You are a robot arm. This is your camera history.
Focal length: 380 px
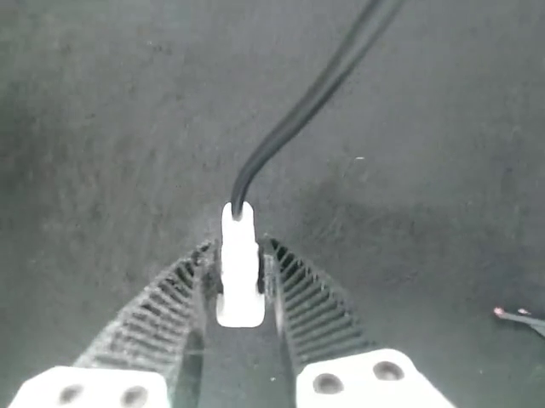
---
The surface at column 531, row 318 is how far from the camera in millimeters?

172 millimetres

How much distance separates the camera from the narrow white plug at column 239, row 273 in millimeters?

123 millimetres

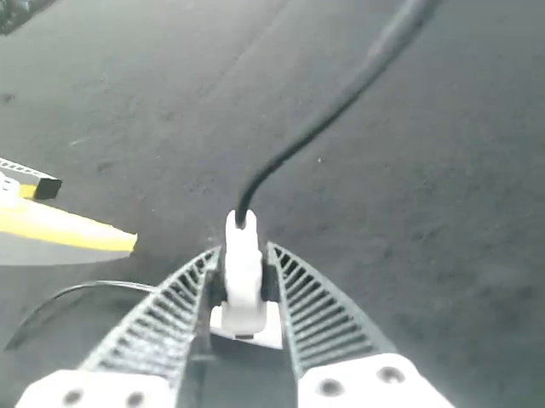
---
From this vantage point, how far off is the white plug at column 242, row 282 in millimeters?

125 millimetres

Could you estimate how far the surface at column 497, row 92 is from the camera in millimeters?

273 millimetres

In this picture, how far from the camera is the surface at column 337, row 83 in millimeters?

309 millimetres

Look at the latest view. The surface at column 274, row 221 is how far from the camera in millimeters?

239 millimetres

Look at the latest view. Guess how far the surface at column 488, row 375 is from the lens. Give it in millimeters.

169 millimetres

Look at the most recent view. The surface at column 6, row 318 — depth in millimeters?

237 millimetres

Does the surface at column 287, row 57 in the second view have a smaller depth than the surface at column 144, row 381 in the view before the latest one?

no

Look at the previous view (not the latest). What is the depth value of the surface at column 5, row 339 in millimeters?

164 millimetres

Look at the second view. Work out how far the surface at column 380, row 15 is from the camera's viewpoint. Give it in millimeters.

354 millimetres

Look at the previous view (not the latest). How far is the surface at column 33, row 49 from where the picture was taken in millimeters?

163 millimetres

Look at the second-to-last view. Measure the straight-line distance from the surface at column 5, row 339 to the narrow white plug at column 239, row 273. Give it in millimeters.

118 millimetres

